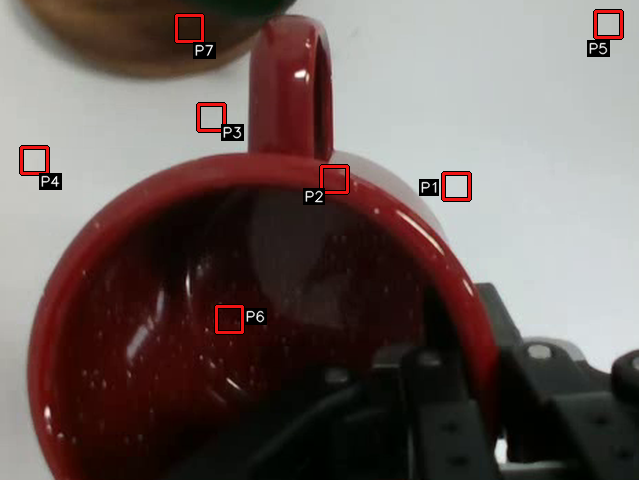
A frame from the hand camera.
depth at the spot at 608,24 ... 18.1 inches.
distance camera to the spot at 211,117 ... 16.3 inches.
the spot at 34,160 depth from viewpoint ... 15.6 inches.
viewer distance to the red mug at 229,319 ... 9.1 inches.
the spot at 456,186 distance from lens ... 16.5 inches.
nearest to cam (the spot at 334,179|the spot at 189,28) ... The spot at 334,179.
